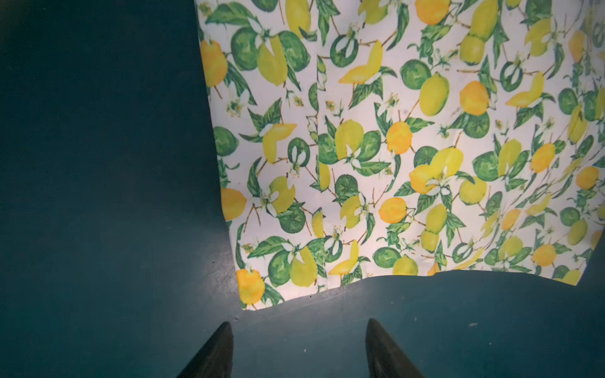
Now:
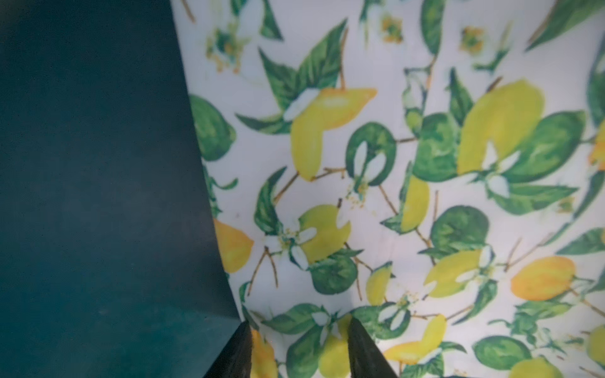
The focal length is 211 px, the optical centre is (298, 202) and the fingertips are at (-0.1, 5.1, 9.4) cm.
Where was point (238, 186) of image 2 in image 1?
[239, 167]
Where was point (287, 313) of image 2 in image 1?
[266, 240]
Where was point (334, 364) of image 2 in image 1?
[301, 278]
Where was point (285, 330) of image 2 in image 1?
[265, 251]
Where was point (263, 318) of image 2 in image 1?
[251, 248]
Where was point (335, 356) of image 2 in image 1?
[301, 273]
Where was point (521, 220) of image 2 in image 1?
[371, 179]
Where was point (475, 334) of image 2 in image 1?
[372, 249]
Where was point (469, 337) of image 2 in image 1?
[370, 251]
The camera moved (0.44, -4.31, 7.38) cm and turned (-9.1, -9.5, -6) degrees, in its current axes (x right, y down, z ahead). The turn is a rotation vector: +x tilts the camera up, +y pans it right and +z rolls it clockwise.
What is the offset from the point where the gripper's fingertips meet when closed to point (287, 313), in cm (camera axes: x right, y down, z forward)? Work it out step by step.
Match in image 1: (266, 240)
Lens distortion: small
Without the rotation = (266, 240) rotated by (9.1, 9.5, 6) degrees = (299, 204)
Parallax in y = 204 - 313 = -109 px
Pixels from centre = 204 - 202 = 2 px
Depth = (focal length * move down - pixels from centre * move ahead) / parallax = (211 * (-4.31) - 2 * 7.38) / (-109) = (-909.41 - 14.76) / (-109) = -924.17 / (-109) = 8.5 cm
Right of the camera: about -0.5 cm
Down from the camera: about 4.1 cm
Offset = (right, down, depth) - fingertips = (-0.5, 4.1, 8.5) - (-0.1, 5.1, 9.4) = (-0.4, -1.0, -0.9) cm
Is that point where the fingertips would close? maybe
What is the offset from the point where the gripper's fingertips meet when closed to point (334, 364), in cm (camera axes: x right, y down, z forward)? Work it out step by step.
Match in image 1: (301, 278)
Lens distortion: small
Without the rotation = (301, 278) rotated by (9.1, 9.5, 6) degrees = (329, 244)
Parallax in y = 244 - 364 = -120 px
Pixels from centre = 244 - 202 = 42 px
Depth = (focal length * move down - pixels from centre * move ahead) / parallax = (211 * (-4.31) - 42 * 7.38) / (-120) = (-909.41 - 309.96) / (-120) = -1219.37 / (-120) = 10.2 cm
Right of the camera: about 1.7 cm
Down from the camera: about 7.3 cm
Offset = (right, down, depth) - fingertips = (1.7, 7.3, 10.2) - (-0.1, 5.1, 9.4) = (1.8, 2.2, 0.8) cm
Is that point where the fingertips would close? no
